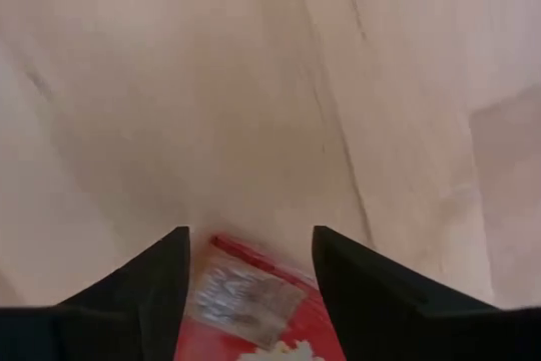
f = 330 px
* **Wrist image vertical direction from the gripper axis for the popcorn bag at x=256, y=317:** Down.
